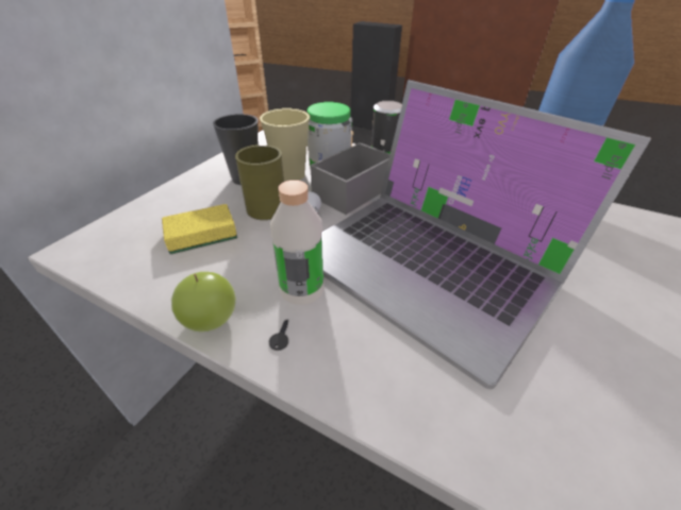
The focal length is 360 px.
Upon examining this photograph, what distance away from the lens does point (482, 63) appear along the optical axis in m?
2.470

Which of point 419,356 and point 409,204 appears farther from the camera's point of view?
point 409,204

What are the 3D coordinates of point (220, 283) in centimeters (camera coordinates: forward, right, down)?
(39.5, -13.3, 3.1)

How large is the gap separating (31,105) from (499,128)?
685 mm

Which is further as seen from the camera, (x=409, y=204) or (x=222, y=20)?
(x=222, y=20)

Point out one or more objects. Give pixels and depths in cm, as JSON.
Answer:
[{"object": "key", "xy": [280, 338], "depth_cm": 40.4}, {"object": "mug", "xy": [261, 180], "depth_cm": 53.8}, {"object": "cup", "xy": [288, 139], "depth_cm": 61.8}, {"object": "bottle", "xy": [298, 245], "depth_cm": 38.6}]

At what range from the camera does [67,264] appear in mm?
500

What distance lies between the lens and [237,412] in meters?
0.981

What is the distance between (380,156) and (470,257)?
26.3 cm

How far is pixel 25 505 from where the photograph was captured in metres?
0.814

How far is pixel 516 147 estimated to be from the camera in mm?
456

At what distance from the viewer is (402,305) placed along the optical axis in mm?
432

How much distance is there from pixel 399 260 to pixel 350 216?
128 millimetres

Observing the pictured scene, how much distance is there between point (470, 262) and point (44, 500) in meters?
1.078

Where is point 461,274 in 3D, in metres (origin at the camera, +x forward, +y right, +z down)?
(0.473, 0.160, 0.026)

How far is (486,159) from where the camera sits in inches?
19.07

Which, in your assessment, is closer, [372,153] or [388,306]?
[388,306]

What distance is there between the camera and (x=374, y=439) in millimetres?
324
